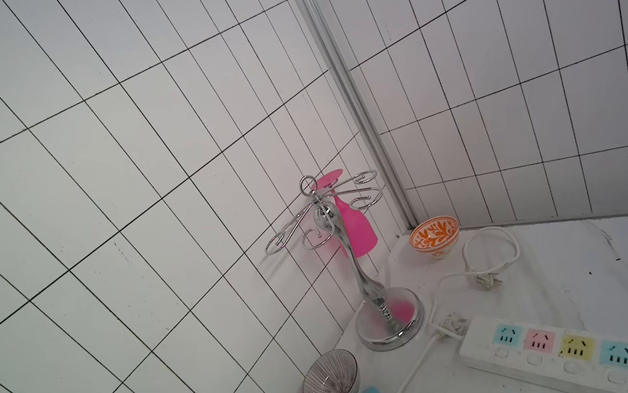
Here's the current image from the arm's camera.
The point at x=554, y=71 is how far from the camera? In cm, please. 59.0
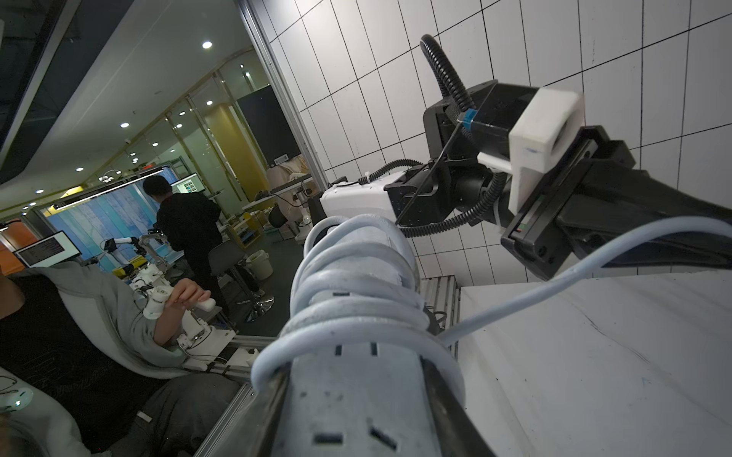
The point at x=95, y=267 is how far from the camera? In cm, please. 78.0
